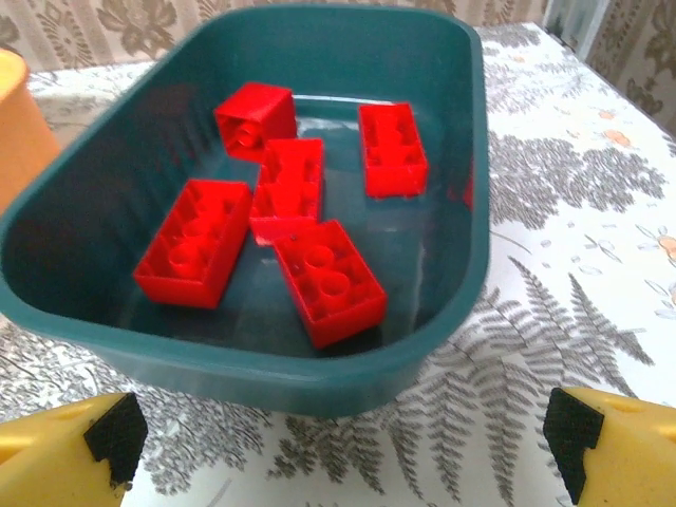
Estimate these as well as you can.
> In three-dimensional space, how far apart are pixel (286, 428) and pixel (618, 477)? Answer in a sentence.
That's roughly 112mm.
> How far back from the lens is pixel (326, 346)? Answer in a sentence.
I'd estimate 173mm.
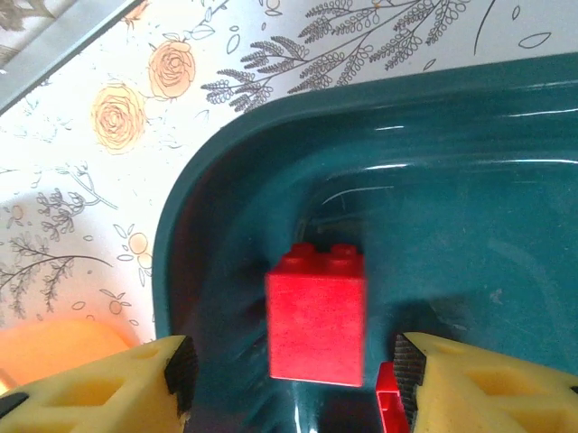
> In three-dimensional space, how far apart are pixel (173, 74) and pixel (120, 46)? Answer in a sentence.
That's roughly 35mm.
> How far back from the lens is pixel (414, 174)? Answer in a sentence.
I'd estimate 127mm.
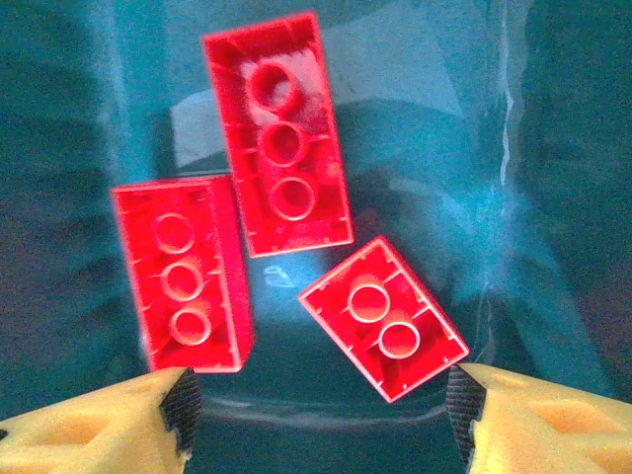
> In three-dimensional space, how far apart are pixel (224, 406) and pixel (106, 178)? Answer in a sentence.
That's roughly 98mm.
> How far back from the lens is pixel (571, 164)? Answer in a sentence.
I'd estimate 103mm.
